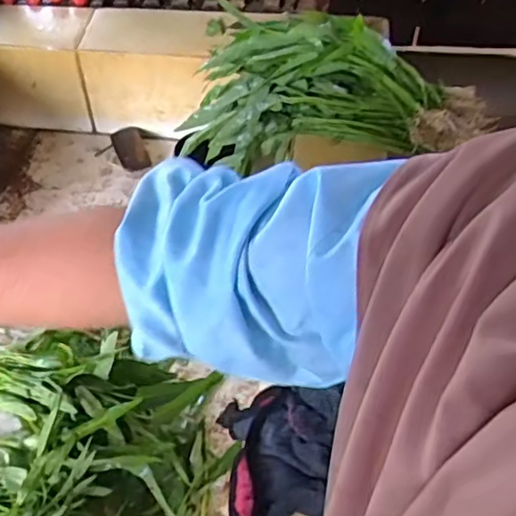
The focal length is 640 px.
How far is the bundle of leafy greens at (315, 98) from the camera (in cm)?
72.2
